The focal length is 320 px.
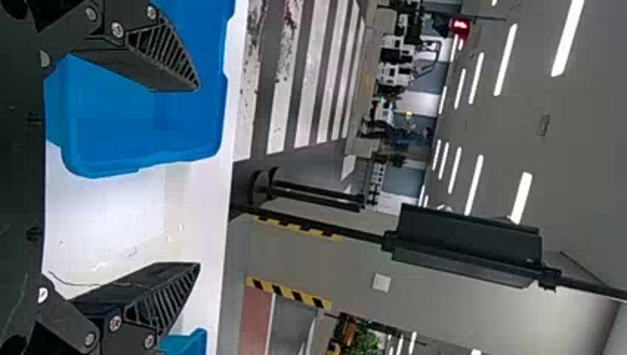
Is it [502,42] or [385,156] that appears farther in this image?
[385,156]

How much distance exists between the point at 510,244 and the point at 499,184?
3.725m

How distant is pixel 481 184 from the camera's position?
18.870ft

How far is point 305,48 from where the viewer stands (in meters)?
3.225

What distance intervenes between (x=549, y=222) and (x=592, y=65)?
156.8cm

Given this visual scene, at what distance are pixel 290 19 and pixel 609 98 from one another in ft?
9.199

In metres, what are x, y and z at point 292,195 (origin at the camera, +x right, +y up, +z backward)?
(-0.181, -0.163, -2.653)

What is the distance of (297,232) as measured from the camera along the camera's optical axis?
2672 mm

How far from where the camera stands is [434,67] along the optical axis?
11.183 m

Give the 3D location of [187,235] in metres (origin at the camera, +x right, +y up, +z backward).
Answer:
(-0.231, -0.109, -0.582)

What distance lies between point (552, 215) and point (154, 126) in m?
3.828

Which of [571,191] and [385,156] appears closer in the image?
[571,191]

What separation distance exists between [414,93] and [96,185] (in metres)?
12.672

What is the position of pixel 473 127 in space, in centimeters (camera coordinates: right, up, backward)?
(363.9, 110.2, -724.7)

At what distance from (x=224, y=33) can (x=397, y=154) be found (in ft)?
43.725

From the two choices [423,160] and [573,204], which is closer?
[573,204]

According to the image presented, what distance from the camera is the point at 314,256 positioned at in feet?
8.729

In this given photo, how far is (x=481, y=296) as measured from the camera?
2.348 meters

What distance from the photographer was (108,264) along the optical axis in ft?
1.383

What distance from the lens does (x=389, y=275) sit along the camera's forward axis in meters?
2.512

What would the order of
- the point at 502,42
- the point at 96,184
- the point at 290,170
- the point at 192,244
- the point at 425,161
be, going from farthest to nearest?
the point at 425,161, the point at 502,42, the point at 290,170, the point at 192,244, the point at 96,184

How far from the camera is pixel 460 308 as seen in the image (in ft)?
7.877

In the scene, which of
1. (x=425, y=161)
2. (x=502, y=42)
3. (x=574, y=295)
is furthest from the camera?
(x=425, y=161)
